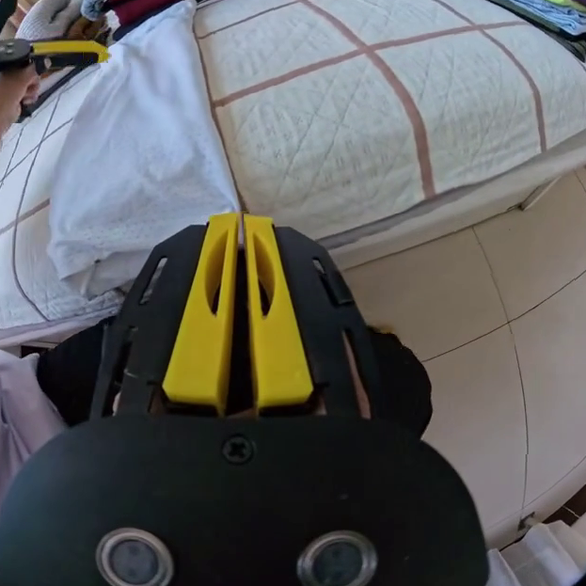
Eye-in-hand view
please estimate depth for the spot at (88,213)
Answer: The distance from the camera to the spot at (88,213) is 219 mm.
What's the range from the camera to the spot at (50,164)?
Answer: Seen from the camera, the spot at (50,164) lies at a depth of 282 mm.
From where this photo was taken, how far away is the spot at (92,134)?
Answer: The picture puts the spot at (92,134) at a depth of 250 mm.
